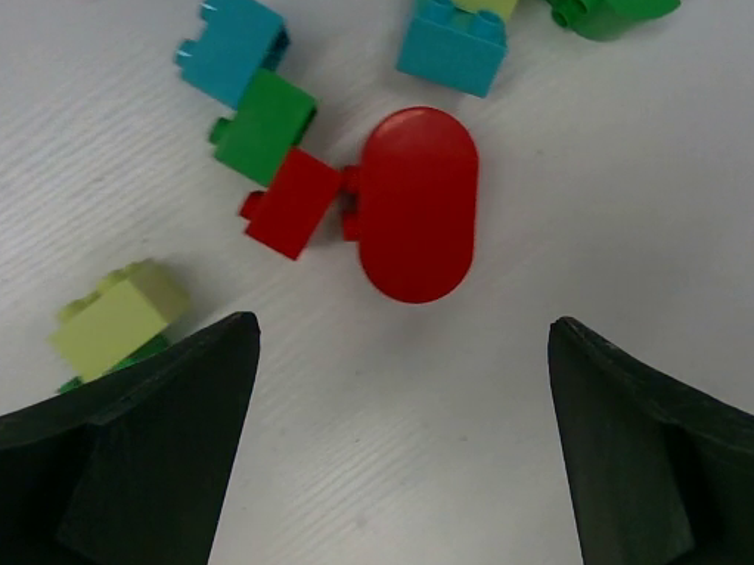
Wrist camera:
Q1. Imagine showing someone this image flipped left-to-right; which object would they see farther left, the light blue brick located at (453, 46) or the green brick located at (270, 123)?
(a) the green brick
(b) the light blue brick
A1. b

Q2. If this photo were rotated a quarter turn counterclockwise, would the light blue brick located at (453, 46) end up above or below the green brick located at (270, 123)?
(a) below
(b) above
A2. b

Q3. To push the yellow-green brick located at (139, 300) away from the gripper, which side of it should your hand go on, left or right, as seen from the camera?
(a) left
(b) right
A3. b

